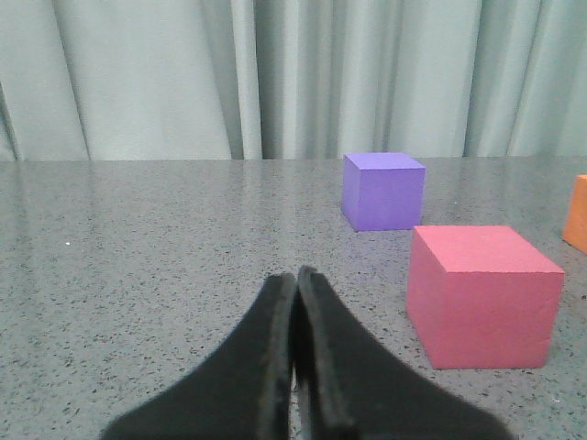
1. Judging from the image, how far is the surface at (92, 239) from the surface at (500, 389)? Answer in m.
0.327
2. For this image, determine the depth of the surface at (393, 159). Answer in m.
0.429
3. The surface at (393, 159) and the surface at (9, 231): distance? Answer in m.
0.356
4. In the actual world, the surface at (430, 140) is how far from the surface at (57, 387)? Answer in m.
0.591
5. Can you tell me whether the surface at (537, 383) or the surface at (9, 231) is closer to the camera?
surface at (537, 383)
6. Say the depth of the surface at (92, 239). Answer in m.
0.390
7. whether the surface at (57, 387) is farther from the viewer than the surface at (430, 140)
no
